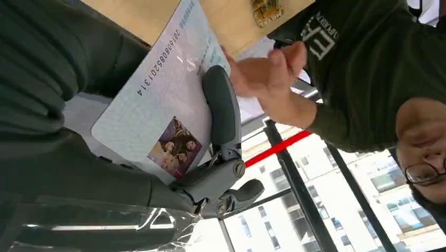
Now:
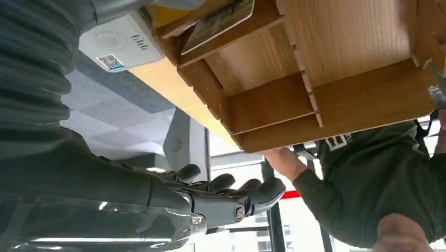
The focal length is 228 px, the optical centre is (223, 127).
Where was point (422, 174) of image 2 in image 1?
[431, 45]
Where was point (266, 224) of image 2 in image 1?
[288, 186]
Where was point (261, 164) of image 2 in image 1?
[264, 130]
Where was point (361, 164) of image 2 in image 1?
[358, 60]
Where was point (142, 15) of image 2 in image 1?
out of view
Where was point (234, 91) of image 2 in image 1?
out of view
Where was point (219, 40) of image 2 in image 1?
out of view
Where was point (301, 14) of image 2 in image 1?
out of view
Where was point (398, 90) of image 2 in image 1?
out of view
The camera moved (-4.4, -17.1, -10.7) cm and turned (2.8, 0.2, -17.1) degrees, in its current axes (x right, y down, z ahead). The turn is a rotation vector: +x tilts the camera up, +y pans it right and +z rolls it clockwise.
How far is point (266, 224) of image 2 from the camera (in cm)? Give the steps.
Same point in image 1: (288, 186)
Lens distortion: small
Without the rotation = (288, 186) rotated by (-2.8, -0.2, 17.1) degrees = (266, 215)
Parallax in y = 215 - 224 = -9 px, too small to triangulate
Depth ~ 358.0 cm
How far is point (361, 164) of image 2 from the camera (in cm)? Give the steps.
Same point in image 1: (358, 60)
Lens distortion: small
Without the rotation = (358, 60) rotated by (-2.8, -0.2, 17.1) degrees = (368, 114)
Parallax in y = 114 - 164 = -50 px
Pixels from centre = 114 - 127 = -13 px
Depth = (focal length * move down - pixels from centre * move ahead) / parallax = (228 * (-17.1) - (-13) * (-10.7)) / (-50) = (-3898.8 - 139.1) / (-50) = -4037.9 / (-50) = 80.8 cm
